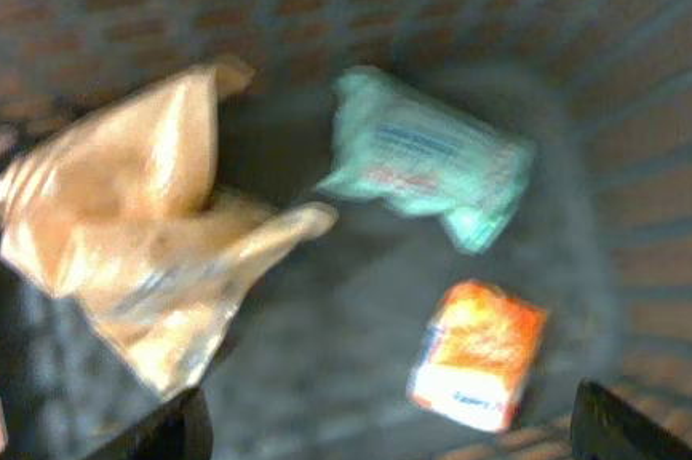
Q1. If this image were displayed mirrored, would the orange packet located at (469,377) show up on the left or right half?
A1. left

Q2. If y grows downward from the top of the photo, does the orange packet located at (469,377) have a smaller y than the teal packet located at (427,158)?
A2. no

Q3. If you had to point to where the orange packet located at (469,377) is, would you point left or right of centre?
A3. right

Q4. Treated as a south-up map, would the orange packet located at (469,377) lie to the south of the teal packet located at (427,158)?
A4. no

